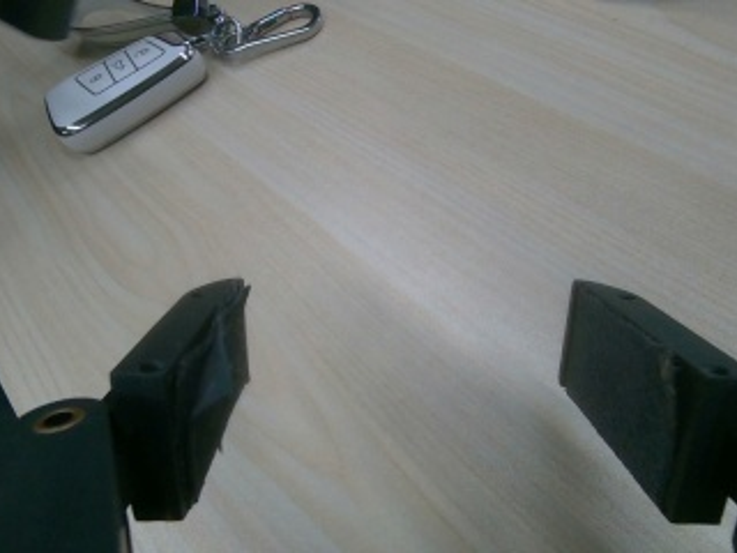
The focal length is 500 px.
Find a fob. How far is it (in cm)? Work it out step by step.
Position in the image: (107, 97)
Edge pixels: (54, 131), (192, 48)
Size in pixels = sqrt((192 - 54)^2 + (131 - 48)^2) = 161 px
Physical size: about 6.5 cm
Distance = focal length * physical size / size in pixels = 500 * 6.5 / 161 = 20.2 cm
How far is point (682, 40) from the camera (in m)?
0.169
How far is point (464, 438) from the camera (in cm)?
12.7
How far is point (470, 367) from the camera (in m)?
0.135
